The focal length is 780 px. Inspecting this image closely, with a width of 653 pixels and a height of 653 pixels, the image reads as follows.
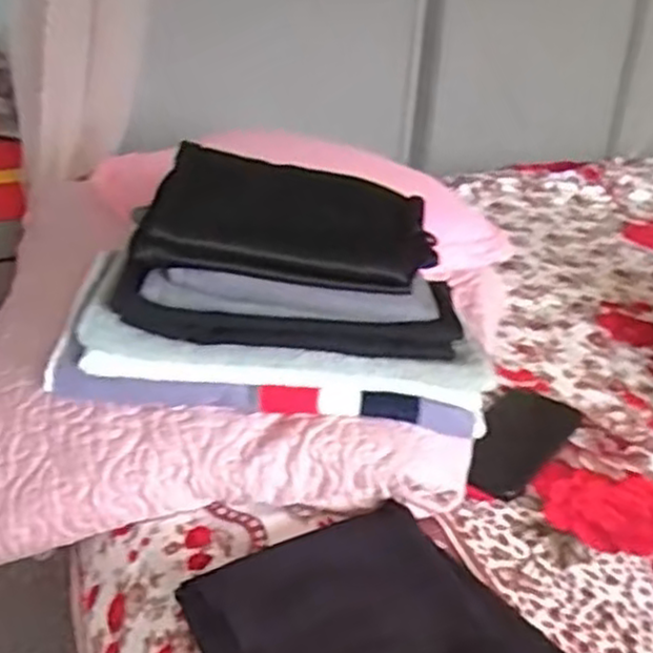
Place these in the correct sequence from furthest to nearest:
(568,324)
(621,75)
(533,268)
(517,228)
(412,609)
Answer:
1. (621,75)
2. (517,228)
3. (533,268)
4. (568,324)
5. (412,609)

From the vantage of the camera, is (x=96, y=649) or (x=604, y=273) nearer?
(x=96, y=649)

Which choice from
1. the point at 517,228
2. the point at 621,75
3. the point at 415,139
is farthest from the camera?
the point at 621,75

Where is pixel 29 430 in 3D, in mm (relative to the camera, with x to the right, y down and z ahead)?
(-237, 83, 624)

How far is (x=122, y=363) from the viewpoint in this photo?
0.608m

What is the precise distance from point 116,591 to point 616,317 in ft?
2.177

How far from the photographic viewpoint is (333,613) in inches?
20.11

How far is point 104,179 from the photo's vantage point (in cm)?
91.9

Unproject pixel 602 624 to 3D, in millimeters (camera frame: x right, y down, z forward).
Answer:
(192, 207, 544)

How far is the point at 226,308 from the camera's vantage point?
60.0 centimetres

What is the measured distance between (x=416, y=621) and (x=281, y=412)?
0.626ft

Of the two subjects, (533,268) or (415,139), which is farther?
(415,139)

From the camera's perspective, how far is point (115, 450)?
1.988 ft

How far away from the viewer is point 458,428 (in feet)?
2.039

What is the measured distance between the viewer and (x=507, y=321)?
92.4 centimetres

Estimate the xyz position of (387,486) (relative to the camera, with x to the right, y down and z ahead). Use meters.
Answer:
(0.047, 0.123, 0.602)

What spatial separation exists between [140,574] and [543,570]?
30.0cm

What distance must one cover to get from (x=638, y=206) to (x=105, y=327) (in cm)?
100.1

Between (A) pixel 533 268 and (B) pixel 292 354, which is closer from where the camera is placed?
(B) pixel 292 354

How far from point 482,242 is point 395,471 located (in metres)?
0.355

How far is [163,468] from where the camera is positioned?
600mm

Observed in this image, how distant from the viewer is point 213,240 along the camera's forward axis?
0.581 metres

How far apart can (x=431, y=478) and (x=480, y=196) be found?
77.0cm
